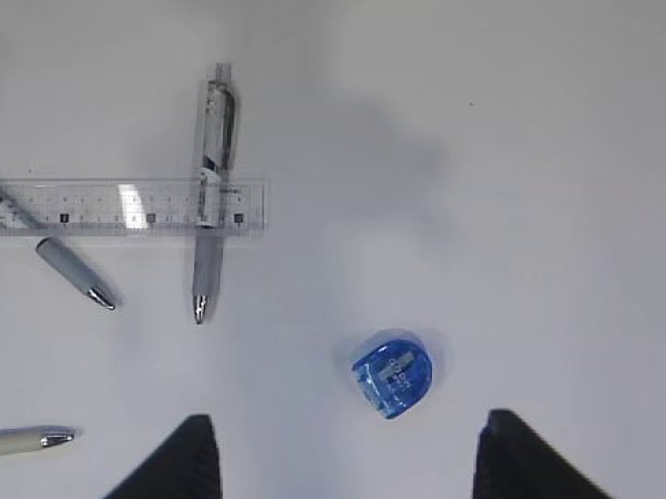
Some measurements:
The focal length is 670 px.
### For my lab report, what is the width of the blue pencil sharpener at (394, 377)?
About 3.9 cm across.

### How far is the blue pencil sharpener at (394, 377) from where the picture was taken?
The camera is 36.1 cm from the blue pencil sharpener at (394, 377).

